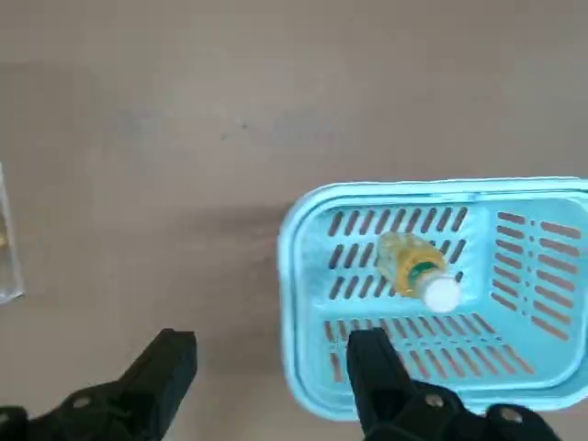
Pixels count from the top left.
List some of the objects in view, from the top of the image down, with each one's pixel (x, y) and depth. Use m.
light blue plastic basket: [517, 249], 0.445 m
yellow bottle: [417, 269], 0.388 m
clear plastic container: [11, 285], 0.496 m

